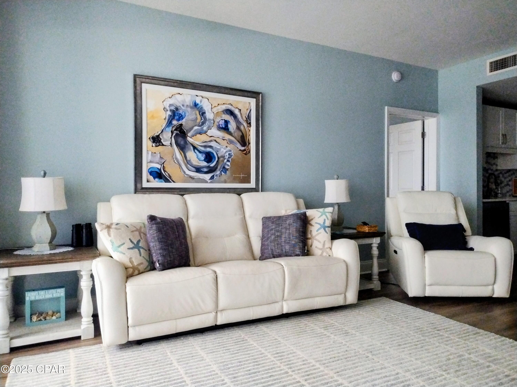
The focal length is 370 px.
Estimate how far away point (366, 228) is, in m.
3.933
